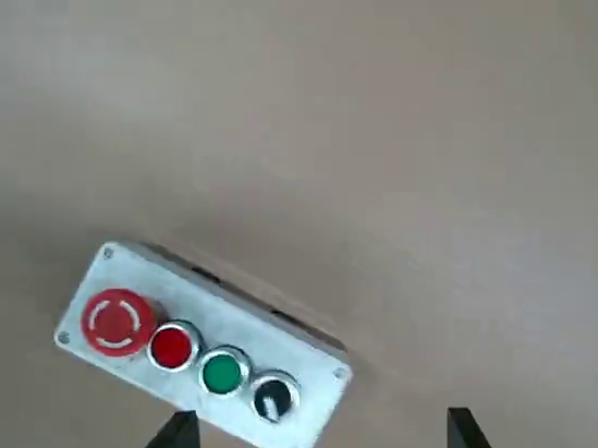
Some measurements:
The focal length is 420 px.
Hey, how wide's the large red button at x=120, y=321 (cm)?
3.9
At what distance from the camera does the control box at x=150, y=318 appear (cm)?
24.0
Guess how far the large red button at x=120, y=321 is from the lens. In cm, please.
23.5
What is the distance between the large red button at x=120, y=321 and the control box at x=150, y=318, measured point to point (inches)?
0.6
